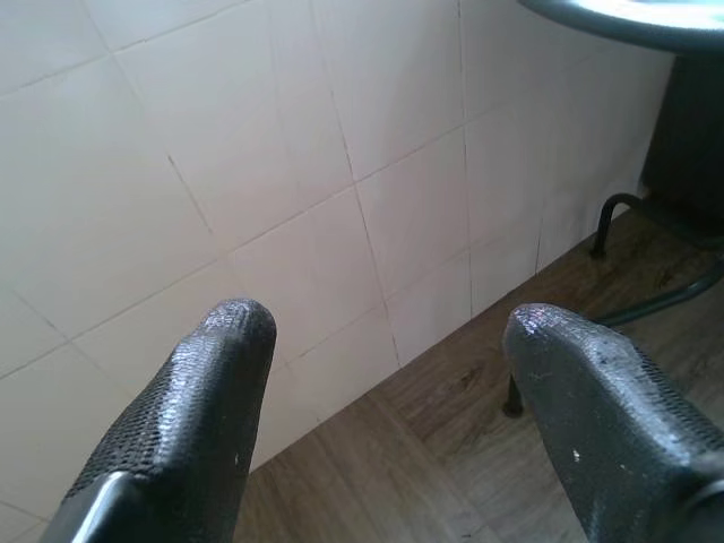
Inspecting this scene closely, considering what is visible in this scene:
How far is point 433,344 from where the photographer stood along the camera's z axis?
3.083 ft

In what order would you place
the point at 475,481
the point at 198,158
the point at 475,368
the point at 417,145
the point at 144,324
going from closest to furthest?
the point at 198,158 < the point at 144,324 < the point at 417,145 < the point at 475,481 < the point at 475,368

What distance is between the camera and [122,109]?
41.2 centimetres

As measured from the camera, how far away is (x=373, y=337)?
2.692 feet

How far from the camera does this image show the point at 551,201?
0.900m

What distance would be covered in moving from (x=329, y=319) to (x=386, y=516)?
0.333 meters

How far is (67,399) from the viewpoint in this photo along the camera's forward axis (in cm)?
54.8

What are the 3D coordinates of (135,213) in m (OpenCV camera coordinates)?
(-0.232, -0.059, 0.469)

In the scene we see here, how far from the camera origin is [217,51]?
0.428m

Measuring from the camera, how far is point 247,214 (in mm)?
538

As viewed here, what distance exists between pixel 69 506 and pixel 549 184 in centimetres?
91.7

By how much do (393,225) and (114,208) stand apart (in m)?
0.371

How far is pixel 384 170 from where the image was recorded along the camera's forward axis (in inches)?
24.27

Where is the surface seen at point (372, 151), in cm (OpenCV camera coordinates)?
(1.2, -15.4, 59.0)

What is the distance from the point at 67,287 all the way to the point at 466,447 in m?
0.650

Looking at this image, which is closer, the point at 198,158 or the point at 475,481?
the point at 198,158

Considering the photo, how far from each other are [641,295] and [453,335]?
394 millimetres

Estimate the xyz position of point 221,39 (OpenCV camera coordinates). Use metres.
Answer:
(-0.130, -0.214, 0.423)

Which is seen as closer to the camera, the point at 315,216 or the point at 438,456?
the point at 315,216

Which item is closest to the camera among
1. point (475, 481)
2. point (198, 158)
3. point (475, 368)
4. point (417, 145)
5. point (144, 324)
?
point (198, 158)

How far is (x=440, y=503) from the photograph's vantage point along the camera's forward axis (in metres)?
0.743

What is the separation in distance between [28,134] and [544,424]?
0.457m

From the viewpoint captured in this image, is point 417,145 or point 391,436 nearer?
point 417,145
